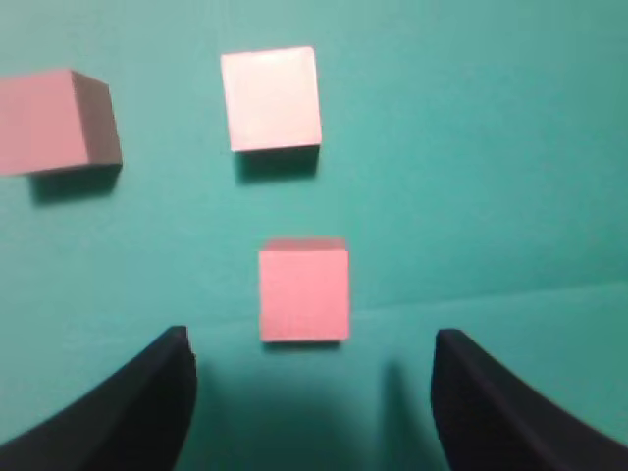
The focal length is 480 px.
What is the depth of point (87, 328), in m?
0.192
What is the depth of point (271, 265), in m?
0.162
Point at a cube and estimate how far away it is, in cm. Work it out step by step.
Position in the image: (271, 88)
Opposite edges: (267, 51), (276, 149)
Apparent span = sqrt((276 - 267)**2 + (149 - 51)**2) = 98 px
True span ~ 3.1 cm
Distance from the camera = focal length * true span / apparent span = 480 * 3.1 / 98 = 15.2 cm
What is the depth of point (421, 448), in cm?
20.0
